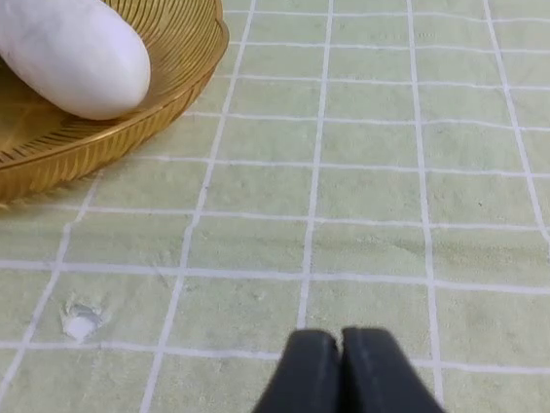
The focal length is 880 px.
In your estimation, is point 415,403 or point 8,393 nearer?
point 415,403

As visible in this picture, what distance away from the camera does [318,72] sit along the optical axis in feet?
1.54

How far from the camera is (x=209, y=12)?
45.7cm

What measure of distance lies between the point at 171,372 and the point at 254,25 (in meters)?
0.27

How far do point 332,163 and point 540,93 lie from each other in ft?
0.42

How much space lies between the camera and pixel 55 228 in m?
0.37

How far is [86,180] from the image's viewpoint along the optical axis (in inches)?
15.42

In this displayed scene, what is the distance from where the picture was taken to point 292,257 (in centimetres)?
35.0

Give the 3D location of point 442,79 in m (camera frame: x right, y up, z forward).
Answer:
(0.089, 0.067, 0.462)

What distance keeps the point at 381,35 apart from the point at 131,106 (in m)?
0.17

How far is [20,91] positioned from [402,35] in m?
0.21

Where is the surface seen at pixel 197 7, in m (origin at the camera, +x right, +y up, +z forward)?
(-0.041, 0.106, 0.468)

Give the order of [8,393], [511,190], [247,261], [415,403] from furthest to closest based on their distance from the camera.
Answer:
[511,190] → [247,261] → [8,393] → [415,403]

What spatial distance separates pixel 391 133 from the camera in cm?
42.2

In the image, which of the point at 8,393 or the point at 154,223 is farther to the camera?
the point at 154,223

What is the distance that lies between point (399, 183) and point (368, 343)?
284mm

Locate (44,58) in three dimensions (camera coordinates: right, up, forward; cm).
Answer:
(-10.5, 6.7, 40.5)

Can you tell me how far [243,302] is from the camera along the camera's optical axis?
331 mm

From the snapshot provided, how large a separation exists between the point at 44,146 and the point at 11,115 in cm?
3.7

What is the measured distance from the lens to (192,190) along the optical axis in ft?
1.27

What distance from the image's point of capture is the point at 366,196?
1.251ft

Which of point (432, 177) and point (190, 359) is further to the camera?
point (432, 177)

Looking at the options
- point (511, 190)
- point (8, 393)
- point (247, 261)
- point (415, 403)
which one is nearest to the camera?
point (415, 403)
